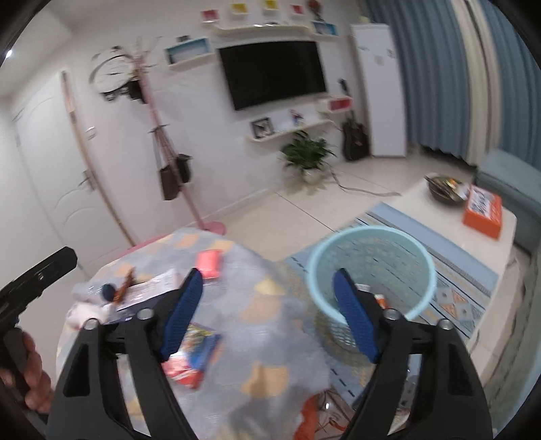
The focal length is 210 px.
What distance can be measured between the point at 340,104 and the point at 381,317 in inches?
92.63

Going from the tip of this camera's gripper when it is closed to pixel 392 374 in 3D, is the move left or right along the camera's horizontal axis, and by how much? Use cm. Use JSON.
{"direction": "right", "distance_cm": 3.5}

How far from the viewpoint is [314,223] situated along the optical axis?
1570mm

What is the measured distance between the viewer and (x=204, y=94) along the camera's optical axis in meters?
1.453

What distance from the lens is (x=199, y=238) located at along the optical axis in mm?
431

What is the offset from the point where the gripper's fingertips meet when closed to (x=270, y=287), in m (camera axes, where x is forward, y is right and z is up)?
(0.165, -0.001, -0.062)

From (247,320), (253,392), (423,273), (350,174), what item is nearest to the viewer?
(253,392)

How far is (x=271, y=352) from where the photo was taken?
0.212 meters

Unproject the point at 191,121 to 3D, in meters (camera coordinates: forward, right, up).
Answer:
(1.504, -0.656, 0.822)

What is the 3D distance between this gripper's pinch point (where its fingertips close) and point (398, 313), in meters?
0.079

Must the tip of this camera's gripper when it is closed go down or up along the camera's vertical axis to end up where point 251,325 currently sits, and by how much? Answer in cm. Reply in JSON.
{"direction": "down", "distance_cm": 10.1}

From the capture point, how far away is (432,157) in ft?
6.539

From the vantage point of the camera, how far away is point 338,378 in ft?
1.275

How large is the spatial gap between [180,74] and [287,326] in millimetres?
1848

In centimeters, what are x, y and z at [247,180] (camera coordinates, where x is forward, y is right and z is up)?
(195.9, -21.8, 37.9)

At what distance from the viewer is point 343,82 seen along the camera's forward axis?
1.931 metres

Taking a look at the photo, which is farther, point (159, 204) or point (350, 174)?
point (350, 174)

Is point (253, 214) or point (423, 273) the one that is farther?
point (253, 214)

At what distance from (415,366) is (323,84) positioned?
232.2 cm

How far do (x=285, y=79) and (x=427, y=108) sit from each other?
5.621 feet

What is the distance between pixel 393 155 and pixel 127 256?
269.0cm

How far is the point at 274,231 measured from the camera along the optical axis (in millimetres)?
1606

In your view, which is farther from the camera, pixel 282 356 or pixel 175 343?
pixel 282 356

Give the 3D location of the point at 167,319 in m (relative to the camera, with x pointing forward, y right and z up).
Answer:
(0.068, -0.040, -0.039)

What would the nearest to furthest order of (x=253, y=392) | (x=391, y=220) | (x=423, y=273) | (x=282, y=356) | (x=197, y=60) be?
1. (x=253, y=392)
2. (x=282, y=356)
3. (x=423, y=273)
4. (x=391, y=220)
5. (x=197, y=60)

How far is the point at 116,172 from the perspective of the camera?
53.93 inches

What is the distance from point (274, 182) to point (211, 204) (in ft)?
2.209
